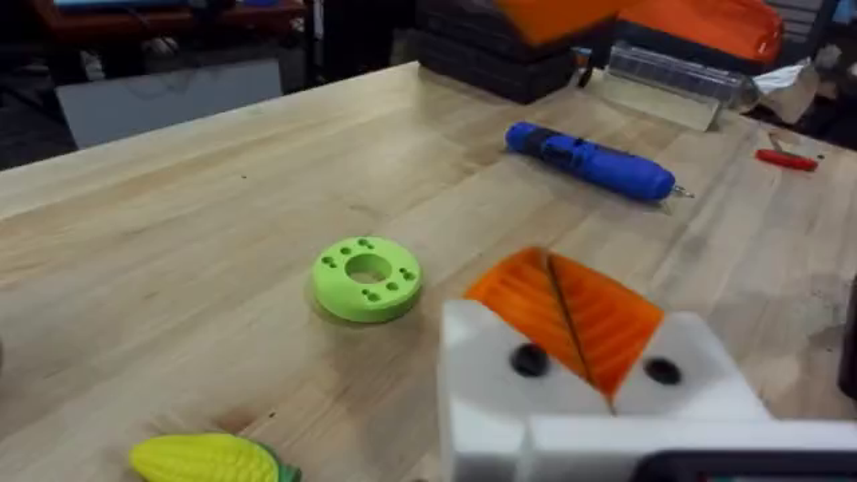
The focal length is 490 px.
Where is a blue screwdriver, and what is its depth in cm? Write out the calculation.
Location: (605, 166)
Endpoints: (506, 134), (693, 196)
Span in the image = sqrt((693 - 506)**2 + (196 - 134)**2) = 197 px
Real span ~ 24.2 cm
Depth = focal length * real span / span in the image = 490 * 24.2 / 197 = 60.2 cm
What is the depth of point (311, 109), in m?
0.684
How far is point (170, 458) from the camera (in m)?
0.257
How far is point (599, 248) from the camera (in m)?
0.495
